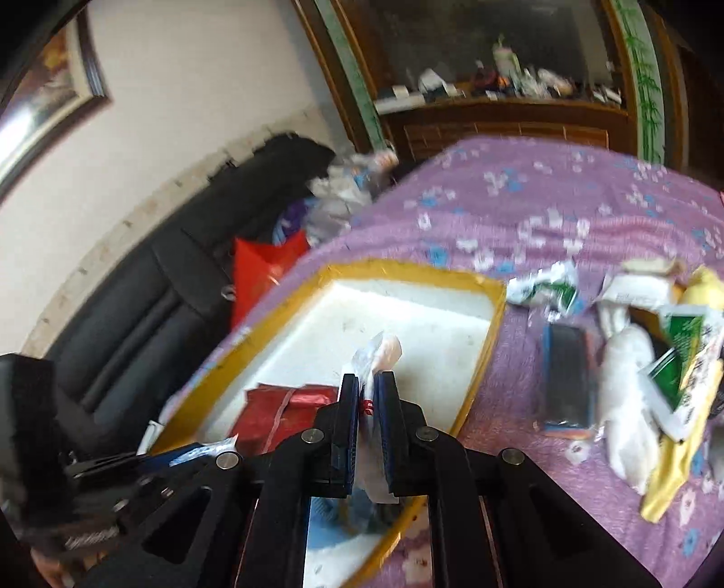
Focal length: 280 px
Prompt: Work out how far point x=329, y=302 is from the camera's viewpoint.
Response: 28.4 centimeters

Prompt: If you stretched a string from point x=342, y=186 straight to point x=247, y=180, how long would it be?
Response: 42.6 centimeters

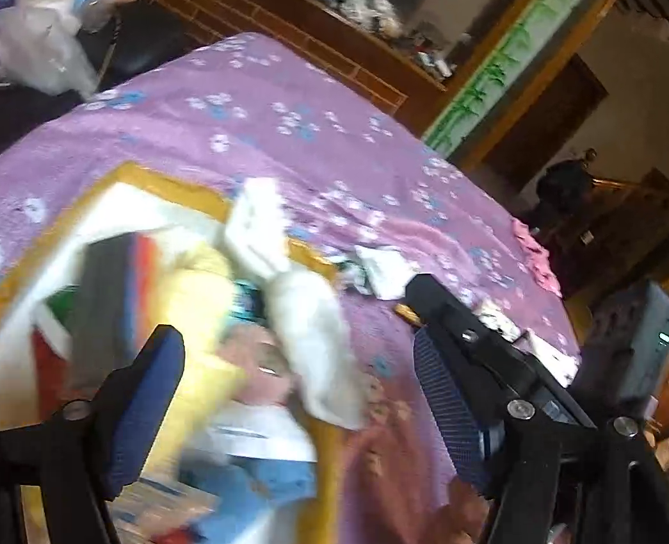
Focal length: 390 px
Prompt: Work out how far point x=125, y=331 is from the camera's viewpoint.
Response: 14.8 centimeters

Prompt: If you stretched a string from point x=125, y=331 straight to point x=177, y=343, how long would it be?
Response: 5.7 centimeters

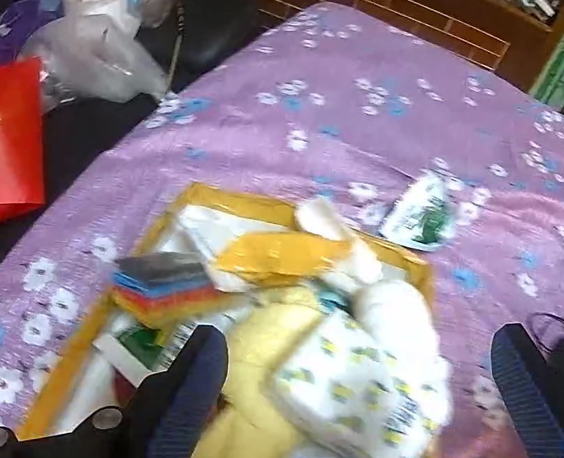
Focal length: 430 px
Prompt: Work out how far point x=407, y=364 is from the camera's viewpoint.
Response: 20.7 centimeters

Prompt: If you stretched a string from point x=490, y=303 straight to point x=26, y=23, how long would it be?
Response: 108.9 centimeters

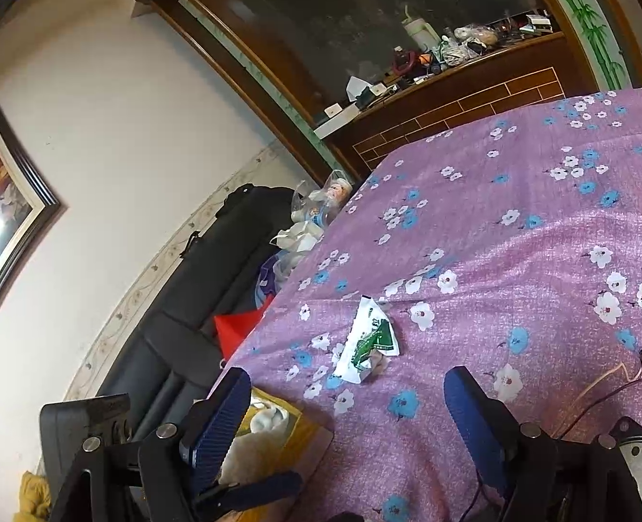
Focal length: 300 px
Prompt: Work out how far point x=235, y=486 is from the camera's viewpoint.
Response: 14.8 centimeters

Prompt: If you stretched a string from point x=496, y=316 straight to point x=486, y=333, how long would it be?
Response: 1.5 centimeters

